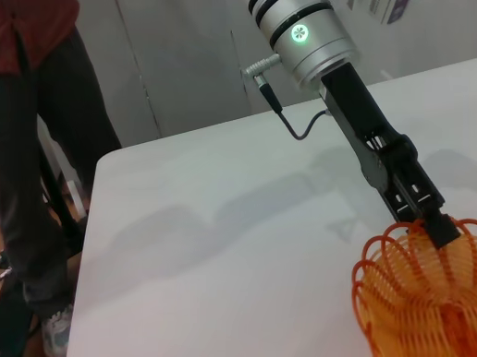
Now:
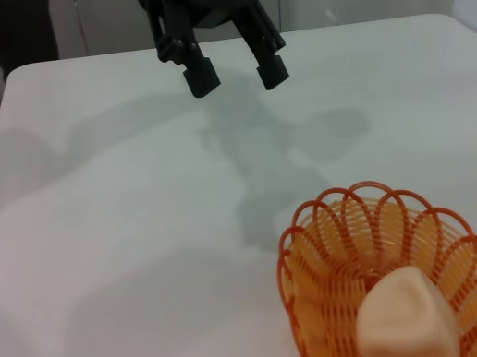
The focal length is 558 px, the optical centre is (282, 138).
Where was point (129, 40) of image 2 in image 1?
[198, 122]
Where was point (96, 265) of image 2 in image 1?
[188, 317]
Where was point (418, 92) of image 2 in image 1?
[475, 131]
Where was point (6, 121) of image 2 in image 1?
[98, 200]
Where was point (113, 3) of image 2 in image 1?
[180, 90]
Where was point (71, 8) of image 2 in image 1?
[144, 100]
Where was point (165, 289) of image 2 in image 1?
[252, 334]
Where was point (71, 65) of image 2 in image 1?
[150, 146]
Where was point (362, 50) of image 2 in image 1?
[416, 99]
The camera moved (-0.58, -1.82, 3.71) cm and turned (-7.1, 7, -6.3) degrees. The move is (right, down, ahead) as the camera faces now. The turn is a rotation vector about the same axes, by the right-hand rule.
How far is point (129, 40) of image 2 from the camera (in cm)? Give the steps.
Same point in image 1: (198, 122)
Lens distortion: small
With the camera's turn undone = (198, 122) rotated by (7.1, -7, 6.3) degrees = (131, 37)
Parallax in y = 37 - 40 = -3 px, too small to triangulate
Estimated depth ≈ 220.9 cm
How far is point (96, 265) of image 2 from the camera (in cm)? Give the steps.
Same point in image 1: (188, 317)
Lens distortion: small
With the camera's turn undone = (188, 317) rotated by (7.1, -7, 6.3) degrees = (105, 233)
Parallax in y = 233 - 265 = -32 px
Pixels from centre = 233 - 138 = 95 px
Depth = (focal length × move down - pixels from centre × move ahead) / parallax = (558 × (-1.82) - 95 × 3.71) / (-32) = (-1015.56 - 352.45) / (-32) = -1368.01 / (-32) = 42.8 cm
